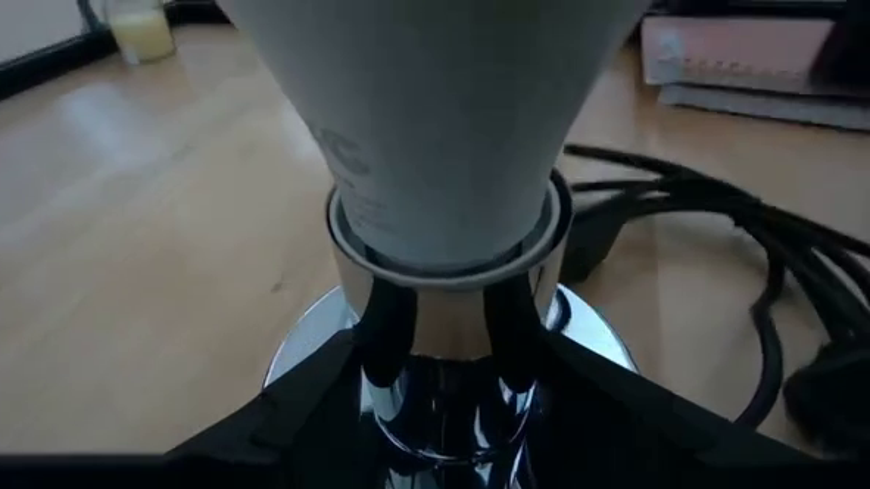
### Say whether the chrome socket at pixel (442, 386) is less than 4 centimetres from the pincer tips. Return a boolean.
true

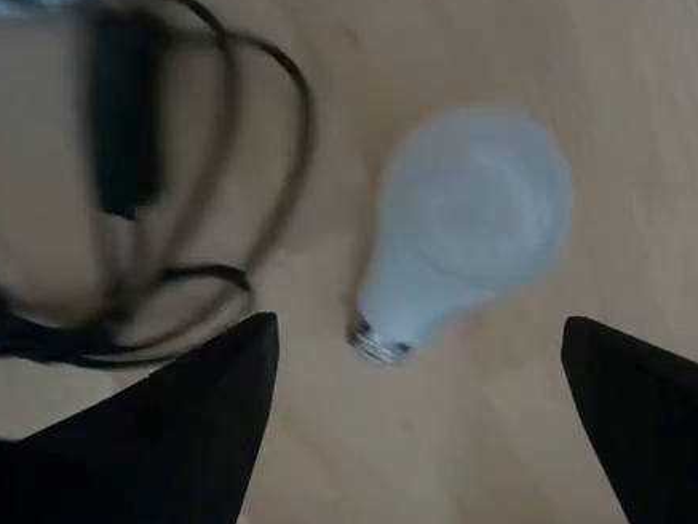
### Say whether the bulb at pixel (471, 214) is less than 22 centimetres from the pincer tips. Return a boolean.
true

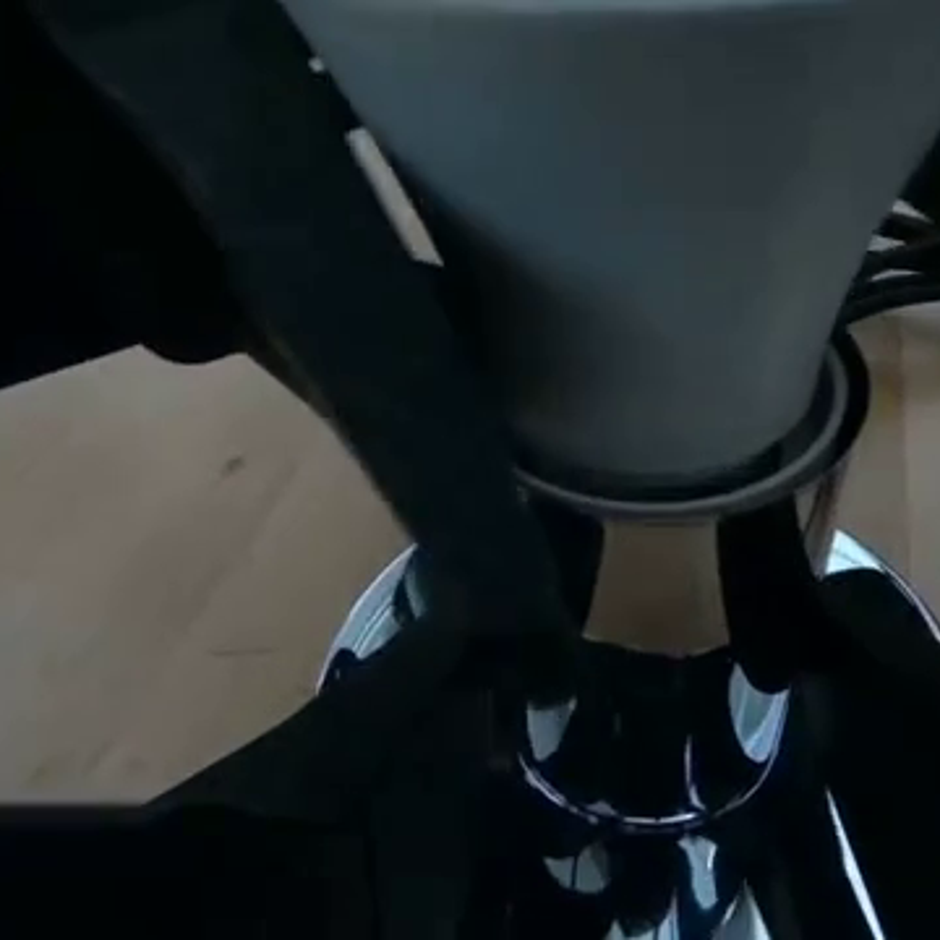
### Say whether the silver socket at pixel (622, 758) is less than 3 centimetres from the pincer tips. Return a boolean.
true

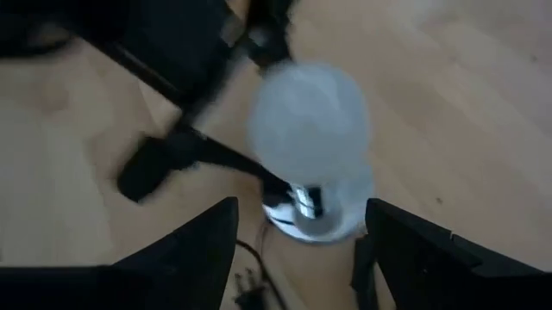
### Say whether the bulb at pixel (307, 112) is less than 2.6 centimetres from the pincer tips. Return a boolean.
false

